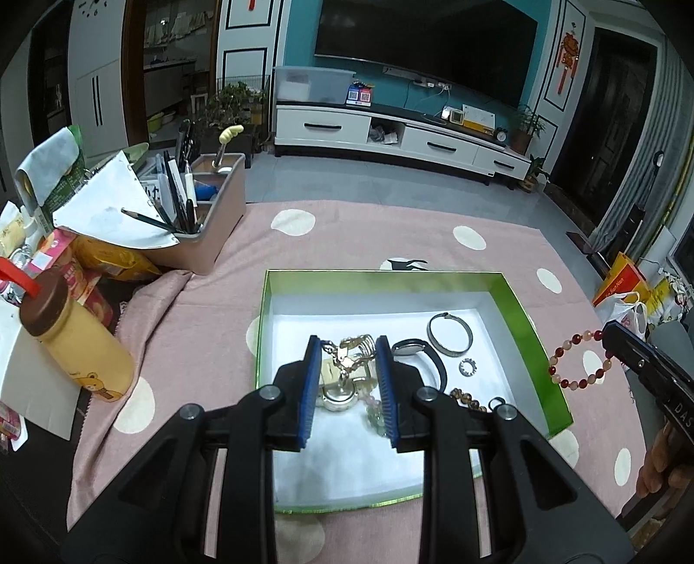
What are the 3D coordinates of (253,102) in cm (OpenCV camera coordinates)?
(-62.3, -115.4, 142.8)

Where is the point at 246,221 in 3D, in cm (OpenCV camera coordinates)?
(-16.4, -8.8, 40.7)

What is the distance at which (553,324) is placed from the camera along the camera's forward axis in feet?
1.129

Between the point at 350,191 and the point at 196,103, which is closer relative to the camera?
the point at 350,191

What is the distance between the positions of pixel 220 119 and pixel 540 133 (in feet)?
8.903

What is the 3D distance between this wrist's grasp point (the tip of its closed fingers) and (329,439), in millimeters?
138

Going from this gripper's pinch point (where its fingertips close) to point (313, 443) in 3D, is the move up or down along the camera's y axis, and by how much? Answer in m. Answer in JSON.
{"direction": "down", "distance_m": 0.115}

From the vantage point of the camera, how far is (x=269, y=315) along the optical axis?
25.3cm

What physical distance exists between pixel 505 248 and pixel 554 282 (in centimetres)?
13.6

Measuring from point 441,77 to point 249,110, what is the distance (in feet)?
4.585

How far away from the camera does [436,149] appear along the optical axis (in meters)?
1.661

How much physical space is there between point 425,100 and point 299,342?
2.083 m

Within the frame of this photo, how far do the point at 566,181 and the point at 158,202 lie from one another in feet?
10.923

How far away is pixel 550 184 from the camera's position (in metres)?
2.159

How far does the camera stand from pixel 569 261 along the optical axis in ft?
4.464

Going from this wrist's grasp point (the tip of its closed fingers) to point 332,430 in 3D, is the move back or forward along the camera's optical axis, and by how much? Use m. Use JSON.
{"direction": "forward", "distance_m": 0.084}

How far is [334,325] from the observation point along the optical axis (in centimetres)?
29.5

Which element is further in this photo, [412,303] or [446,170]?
[446,170]

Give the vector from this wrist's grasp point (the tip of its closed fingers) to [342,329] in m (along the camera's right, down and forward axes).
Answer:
(-0.005, 0.026, 0.162)

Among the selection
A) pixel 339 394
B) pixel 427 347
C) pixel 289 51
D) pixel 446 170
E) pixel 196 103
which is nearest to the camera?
pixel 339 394

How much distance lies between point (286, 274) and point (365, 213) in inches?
10.07

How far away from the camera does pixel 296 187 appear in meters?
1.395

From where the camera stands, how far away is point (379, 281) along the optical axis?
0.893 ft

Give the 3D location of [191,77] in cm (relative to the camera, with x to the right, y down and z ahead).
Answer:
(-201.5, -257.0, 228.5)

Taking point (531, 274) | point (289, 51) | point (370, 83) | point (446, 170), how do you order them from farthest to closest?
1. point (446, 170)
2. point (370, 83)
3. point (289, 51)
4. point (531, 274)

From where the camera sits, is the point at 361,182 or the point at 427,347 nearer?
the point at 427,347

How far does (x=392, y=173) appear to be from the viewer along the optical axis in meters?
1.687
